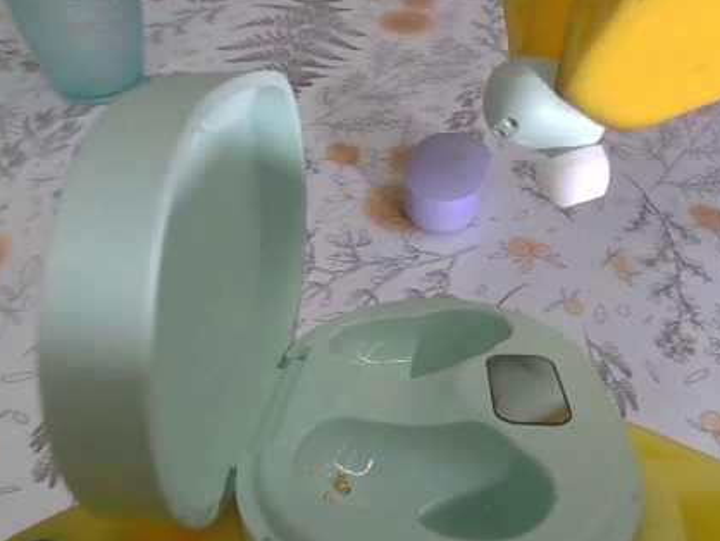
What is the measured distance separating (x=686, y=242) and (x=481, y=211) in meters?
0.105

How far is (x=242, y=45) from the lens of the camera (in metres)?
0.473

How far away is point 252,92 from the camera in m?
0.074

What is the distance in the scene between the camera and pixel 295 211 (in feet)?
0.317

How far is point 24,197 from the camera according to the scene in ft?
1.173

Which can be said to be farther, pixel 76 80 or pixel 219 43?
pixel 219 43

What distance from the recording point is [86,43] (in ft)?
1.271

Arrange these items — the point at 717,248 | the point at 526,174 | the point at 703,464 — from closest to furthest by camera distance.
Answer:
the point at 703,464
the point at 717,248
the point at 526,174

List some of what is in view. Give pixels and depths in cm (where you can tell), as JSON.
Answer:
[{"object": "lid", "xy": [167, 302]}, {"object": "lilac case", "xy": [446, 181], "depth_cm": 32.1}, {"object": "open mint charging case", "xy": [443, 491], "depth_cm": 6.8}]

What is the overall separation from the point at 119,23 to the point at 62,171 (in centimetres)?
9.3

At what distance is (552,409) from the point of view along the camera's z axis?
7.2 centimetres

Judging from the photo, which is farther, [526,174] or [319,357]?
[526,174]

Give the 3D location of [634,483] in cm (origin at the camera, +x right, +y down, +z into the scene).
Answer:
(2.5, 2.0, 6.1)

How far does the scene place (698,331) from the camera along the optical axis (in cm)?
28.4

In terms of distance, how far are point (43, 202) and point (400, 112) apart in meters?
0.202

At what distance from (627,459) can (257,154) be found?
0.185 ft

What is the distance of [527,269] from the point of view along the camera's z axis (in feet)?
1.028

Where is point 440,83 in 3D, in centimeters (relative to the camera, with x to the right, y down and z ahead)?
(5.3, -12.4, 43.5)
